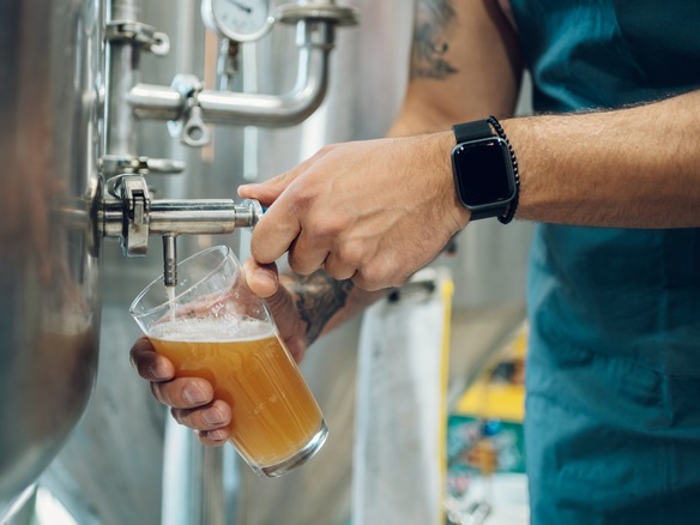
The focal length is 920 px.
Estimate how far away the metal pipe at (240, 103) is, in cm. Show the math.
Endpoints: (132, 113), (334, 36)
Physical size: about 24.7 cm
Size in pixels = sqrt((334 - 132)^2 + (113 - 36)^2) = 216 px
Distance = focal length * physical size / size in pixels = 920 * 24.7 / 216 = 105.2 cm
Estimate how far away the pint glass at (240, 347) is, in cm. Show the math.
Endpoints: (178, 262), (309, 459)
Physical size: about 16.7 cm
Size in pixels = sqrt((309 - 178)^2 + (459 - 262)^2) = 237 px
Distance = focal length * physical size / size in pixels = 920 * 16.7 / 237 = 64.8 cm
